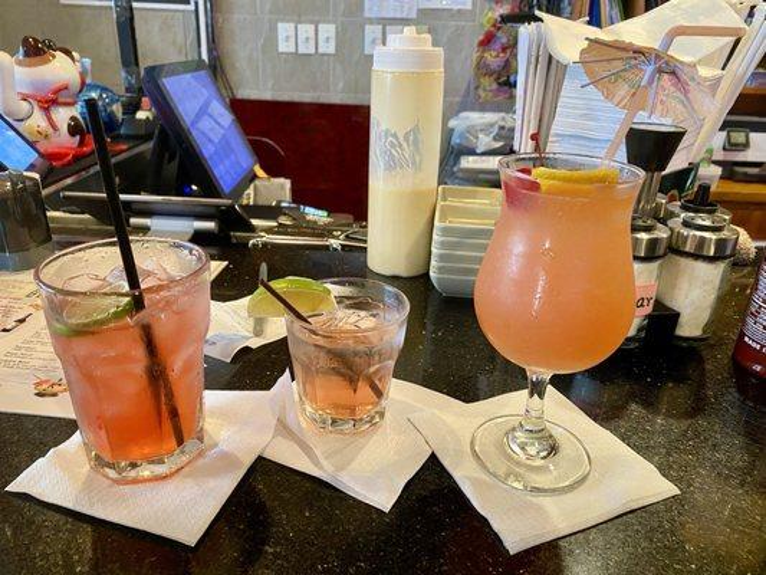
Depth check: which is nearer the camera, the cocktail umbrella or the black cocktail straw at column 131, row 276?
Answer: the black cocktail straw
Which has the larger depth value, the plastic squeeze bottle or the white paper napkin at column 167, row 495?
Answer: the plastic squeeze bottle
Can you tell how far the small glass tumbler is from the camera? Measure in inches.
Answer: 22.9 inches
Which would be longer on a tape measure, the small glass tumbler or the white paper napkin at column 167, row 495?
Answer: the white paper napkin
